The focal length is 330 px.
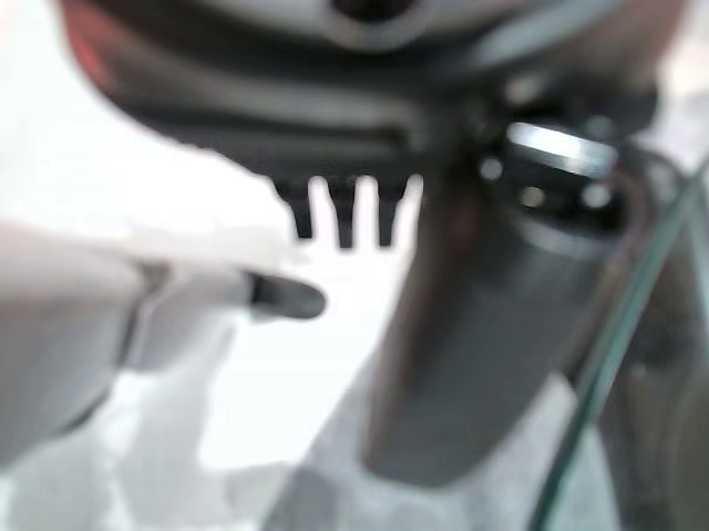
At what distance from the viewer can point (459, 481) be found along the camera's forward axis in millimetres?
109

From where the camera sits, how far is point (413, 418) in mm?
92

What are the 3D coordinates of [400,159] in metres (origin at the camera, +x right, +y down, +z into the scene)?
(0.005, -0.022, 0.061)

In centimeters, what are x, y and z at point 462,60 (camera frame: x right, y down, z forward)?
(1.3, -3.0, 4.6)

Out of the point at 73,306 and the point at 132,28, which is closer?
the point at 132,28

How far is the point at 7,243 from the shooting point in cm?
12.1

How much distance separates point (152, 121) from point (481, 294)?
2.57 inches

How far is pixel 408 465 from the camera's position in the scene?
0.107 meters

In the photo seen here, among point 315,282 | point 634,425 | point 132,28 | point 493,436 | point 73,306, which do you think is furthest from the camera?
point 315,282

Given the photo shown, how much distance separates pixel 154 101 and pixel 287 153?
2.2 cm

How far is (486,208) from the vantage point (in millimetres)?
57

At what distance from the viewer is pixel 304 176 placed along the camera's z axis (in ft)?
0.236

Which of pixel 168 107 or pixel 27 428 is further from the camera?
pixel 27 428

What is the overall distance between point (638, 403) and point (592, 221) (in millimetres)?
194

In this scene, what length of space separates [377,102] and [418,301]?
40 millimetres

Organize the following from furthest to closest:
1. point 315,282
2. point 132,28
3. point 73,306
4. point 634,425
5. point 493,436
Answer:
point 315,282
point 634,425
point 73,306
point 493,436
point 132,28

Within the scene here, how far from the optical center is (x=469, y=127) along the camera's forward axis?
54mm

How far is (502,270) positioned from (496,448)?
0.207ft

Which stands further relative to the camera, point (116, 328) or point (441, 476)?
point (116, 328)

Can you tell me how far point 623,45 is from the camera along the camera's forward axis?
45 mm

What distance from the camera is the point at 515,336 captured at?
0.218 feet

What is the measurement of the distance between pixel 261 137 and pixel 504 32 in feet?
0.132

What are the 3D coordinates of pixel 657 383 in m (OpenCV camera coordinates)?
(0.159, 0.058, 0.186)
